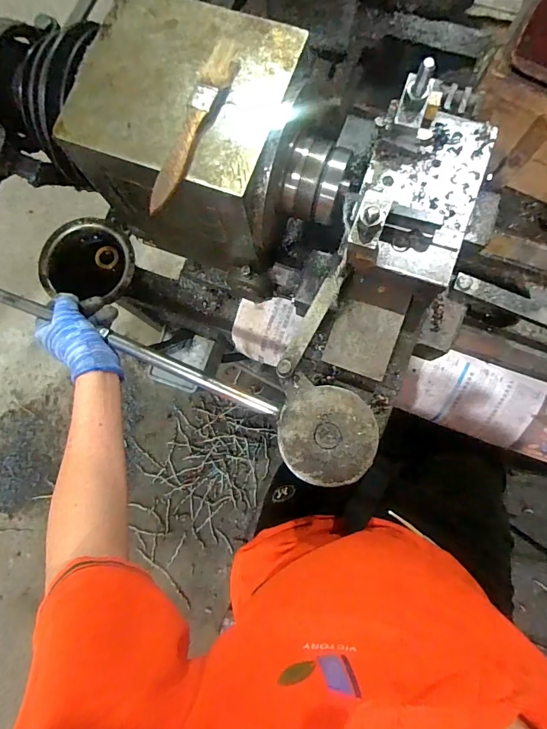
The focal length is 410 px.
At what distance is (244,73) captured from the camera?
33.6 centimetres

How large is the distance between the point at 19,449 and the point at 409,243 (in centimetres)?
140.3

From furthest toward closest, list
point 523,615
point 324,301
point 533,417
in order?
point 523,615, point 533,417, point 324,301

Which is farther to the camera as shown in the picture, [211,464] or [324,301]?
[211,464]

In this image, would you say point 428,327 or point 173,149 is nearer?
point 173,149

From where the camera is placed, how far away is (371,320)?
443mm

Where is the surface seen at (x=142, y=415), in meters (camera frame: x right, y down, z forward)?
(-0.426, 0.166, 1.335)

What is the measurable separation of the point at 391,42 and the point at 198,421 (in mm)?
1048

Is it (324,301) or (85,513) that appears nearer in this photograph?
(85,513)

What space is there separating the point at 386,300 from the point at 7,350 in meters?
1.460

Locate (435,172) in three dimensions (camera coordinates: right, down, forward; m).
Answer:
(0.165, -0.195, 0.422)

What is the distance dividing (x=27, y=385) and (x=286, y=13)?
1.320 metres

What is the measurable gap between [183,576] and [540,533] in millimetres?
1059

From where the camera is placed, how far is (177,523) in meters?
1.274

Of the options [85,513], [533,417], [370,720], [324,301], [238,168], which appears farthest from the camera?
[533,417]

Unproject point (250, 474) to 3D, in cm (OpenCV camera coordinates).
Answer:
(-7.2, 34.5, 128.8)

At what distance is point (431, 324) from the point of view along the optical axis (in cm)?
45.4

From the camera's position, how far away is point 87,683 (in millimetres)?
228

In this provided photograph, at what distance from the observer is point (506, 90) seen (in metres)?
0.484

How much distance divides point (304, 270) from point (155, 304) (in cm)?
26.7

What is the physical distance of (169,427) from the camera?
4.319 feet

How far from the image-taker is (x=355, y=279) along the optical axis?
447 millimetres

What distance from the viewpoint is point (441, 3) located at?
0.485 metres
